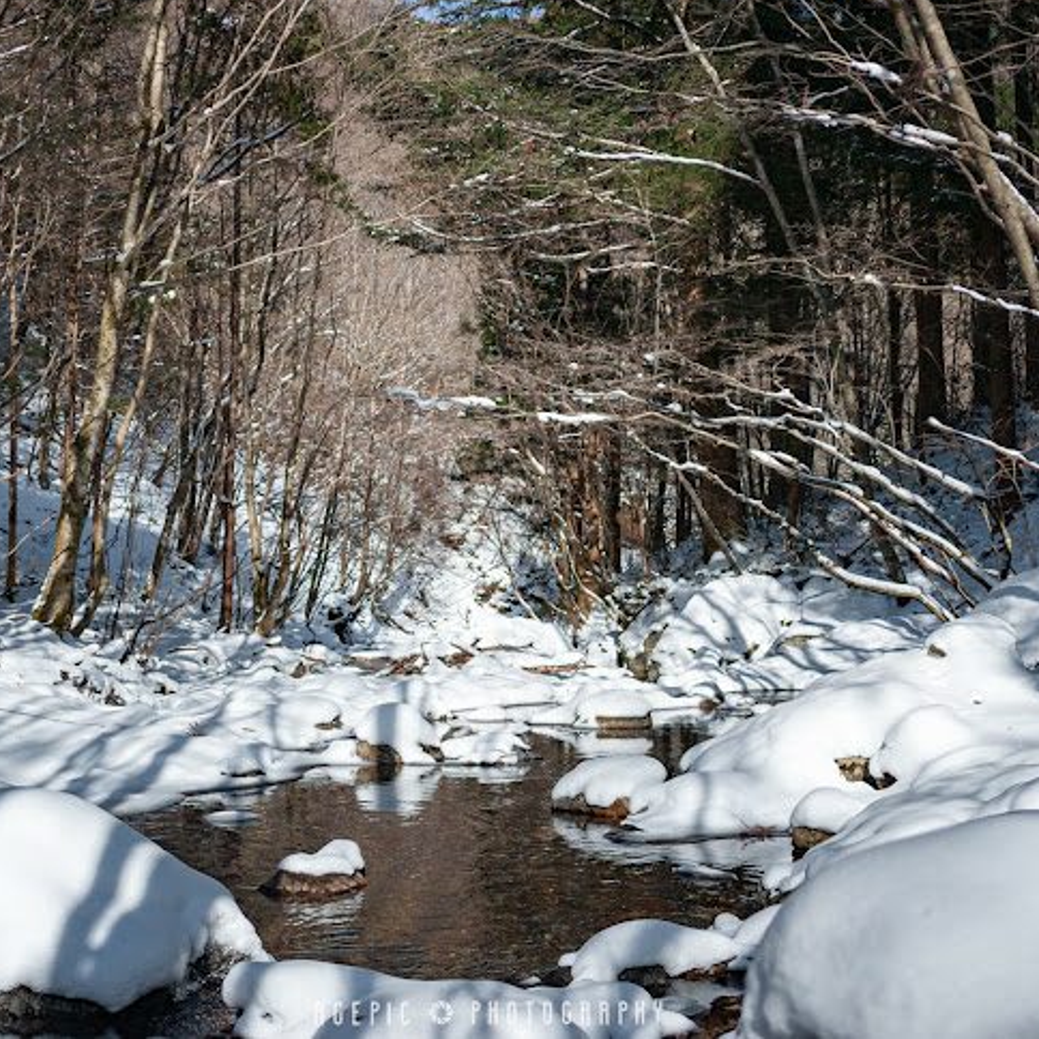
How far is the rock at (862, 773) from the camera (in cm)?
642.6
